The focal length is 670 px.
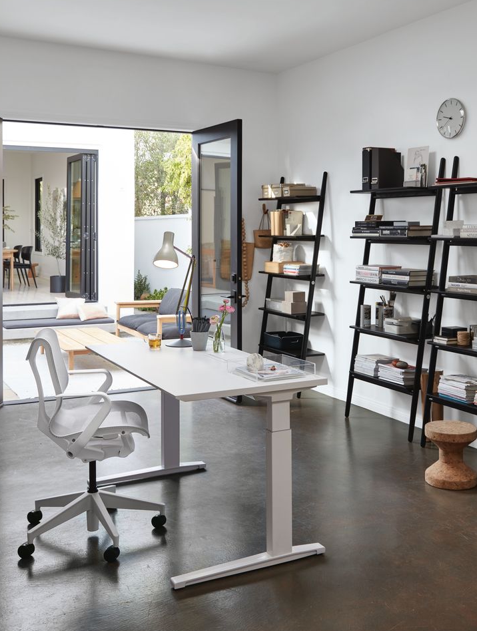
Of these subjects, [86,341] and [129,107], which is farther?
[86,341]

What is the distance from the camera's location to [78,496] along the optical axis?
134 inches

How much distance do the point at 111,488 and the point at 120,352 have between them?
766 millimetres

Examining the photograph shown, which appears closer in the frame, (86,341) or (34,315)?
(86,341)

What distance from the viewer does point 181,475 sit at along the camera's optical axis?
162 inches

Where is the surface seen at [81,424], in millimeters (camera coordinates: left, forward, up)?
(755, 3219, -524)

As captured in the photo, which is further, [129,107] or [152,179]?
[152,179]

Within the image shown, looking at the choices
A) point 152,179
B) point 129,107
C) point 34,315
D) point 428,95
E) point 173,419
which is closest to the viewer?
point 173,419

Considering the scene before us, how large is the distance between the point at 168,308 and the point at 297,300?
251 centimetres

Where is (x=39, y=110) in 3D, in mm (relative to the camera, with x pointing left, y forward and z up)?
(1675, 5632, 1731)

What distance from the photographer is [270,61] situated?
6.26 m

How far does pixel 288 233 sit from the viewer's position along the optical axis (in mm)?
6329

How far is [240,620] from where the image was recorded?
2560mm

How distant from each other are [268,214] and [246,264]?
0.54 metres

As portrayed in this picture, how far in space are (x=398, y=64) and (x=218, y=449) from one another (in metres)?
3.24

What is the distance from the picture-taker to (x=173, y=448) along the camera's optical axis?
411 centimetres

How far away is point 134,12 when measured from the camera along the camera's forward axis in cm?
487

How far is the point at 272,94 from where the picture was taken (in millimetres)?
6756

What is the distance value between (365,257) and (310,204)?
3.89 feet

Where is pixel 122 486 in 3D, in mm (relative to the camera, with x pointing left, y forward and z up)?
(673, 3898, -999)

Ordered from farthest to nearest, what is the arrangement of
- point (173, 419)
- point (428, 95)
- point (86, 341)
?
1. point (86, 341)
2. point (428, 95)
3. point (173, 419)

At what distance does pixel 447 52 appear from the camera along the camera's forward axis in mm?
4745

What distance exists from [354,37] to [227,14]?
114cm
